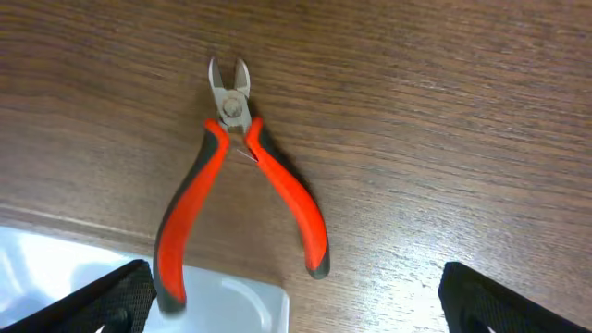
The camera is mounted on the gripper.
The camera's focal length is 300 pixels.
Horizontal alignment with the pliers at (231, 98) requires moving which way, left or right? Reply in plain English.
In the photo, the pliers at (231, 98) is found to the left of the gripper.

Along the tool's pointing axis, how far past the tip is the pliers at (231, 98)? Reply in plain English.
Looking down the gripper's axis, the fingertips are behind the pliers at (231, 98) by 5.8 centimetres.

